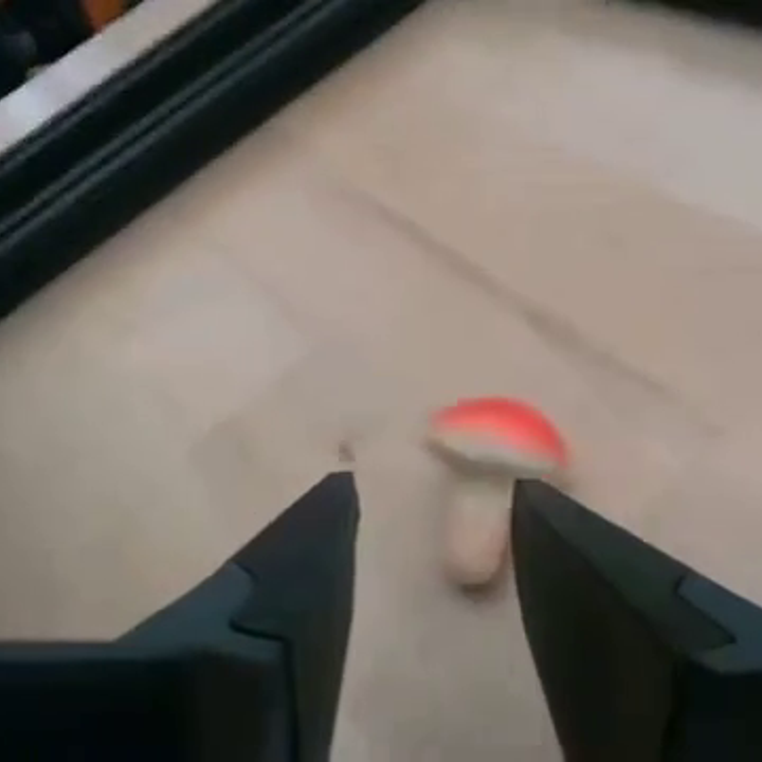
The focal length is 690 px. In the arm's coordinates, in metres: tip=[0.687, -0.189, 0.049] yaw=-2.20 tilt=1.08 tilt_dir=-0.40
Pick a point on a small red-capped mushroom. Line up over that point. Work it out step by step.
Small red-capped mushroom: at (490, 477)
Spot straight below the gripper: (505, 589)
Offset right in the image ≈ 0.001 m
Offset up in the image ≈ 0.022 m
Image right, in the arm's axes = (cos(yaw), sin(yaw)) = (cos(-2.20), sin(-2.20)) = (-0.589, -0.808)
Image up, in the arm's axes = (-sin(yaw), cos(yaw)) = (0.808, -0.589)
Move = offset right · image right + offset up · image up = 0.001 · (-0.589, -0.808) + 0.022 · (0.808, -0.589) = (0.017, -0.014) m
New position = tip + move = (0.687, -0.189) + (0.017, -0.014) = (0.704, -0.203) m
Length of the move = √(0.017² + (-0.014)²) = 0.022 m
Already lined up (within 0.02 m)? 0.022 ≥ 0.02, so no
